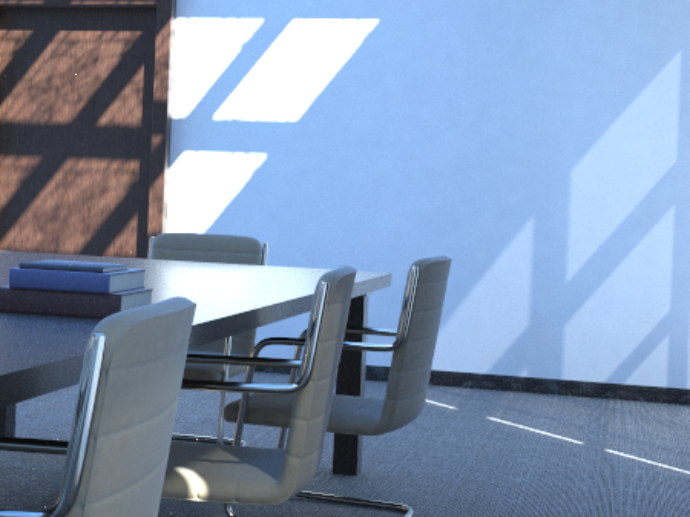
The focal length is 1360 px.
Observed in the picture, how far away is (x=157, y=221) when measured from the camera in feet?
28.2

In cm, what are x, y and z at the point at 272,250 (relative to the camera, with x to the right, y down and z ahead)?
(-46, -5, 854)

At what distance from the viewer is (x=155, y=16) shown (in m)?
8.70

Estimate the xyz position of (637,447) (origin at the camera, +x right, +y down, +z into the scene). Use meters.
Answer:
(1.37, 0.88, 6.54)

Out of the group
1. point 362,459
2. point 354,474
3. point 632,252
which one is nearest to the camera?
point 354,474

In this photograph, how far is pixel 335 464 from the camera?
18.1ft

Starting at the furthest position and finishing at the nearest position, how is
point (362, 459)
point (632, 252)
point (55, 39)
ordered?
1. point (55, 39)
2. point (632, 252)
3. point (362, 459)

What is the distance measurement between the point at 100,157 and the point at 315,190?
4.83ft

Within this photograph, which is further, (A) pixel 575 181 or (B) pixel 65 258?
(A) pixel 575 181

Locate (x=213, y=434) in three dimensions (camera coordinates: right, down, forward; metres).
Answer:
(-0.60, 0.81, 6.25)

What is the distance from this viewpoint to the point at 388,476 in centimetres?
552

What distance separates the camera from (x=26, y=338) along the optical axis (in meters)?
2.54

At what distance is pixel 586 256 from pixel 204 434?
116 inches

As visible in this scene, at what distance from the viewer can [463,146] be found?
829 cm

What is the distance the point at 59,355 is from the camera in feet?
7.58

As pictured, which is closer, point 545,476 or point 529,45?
point 545,476

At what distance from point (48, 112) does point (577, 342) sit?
3.71m

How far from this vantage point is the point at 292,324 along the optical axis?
28.0ft

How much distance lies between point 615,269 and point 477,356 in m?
0.97

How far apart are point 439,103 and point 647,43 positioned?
4.15ft

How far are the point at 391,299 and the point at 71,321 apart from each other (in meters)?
5.56

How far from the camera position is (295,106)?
8.49 meters

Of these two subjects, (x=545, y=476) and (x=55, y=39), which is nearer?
(x=545, y=476)
